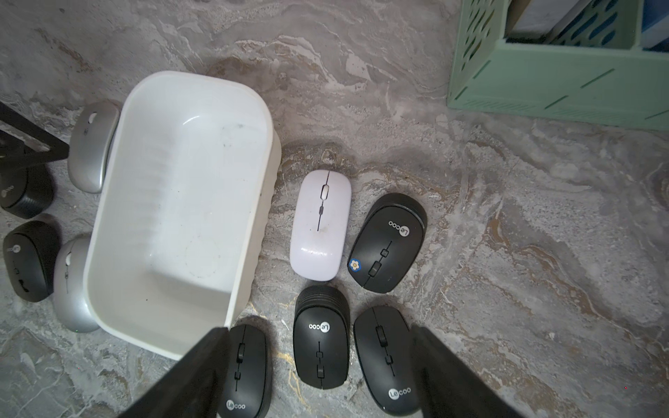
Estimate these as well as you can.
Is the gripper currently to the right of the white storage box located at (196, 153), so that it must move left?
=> yes
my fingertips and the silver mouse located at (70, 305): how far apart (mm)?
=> roughly 364 millimeters
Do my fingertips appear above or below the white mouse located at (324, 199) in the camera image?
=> In the camera image, the fingertips are below the white mouse located at (324, 199).
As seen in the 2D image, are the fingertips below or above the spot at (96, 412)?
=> The fingertips appear above the spot at (96, 412) in the 2D image.
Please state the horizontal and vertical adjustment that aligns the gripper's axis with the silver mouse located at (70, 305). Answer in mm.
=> The alignment correction needed for the silver mouse located at (70, 305) in the gripper's own frame is 306 millimeters left and 141 millimeters down.
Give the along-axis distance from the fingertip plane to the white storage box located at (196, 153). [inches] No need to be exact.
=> About 9 inches, forward only.
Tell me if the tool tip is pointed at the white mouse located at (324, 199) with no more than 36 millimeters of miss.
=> yes
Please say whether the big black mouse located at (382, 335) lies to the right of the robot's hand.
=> yes
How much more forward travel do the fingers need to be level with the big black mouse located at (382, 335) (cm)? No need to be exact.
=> 9 centimeters forward.
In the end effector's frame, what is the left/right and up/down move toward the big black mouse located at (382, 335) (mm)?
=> The gripper should go 59 millimeters right and 124 millimeters down.
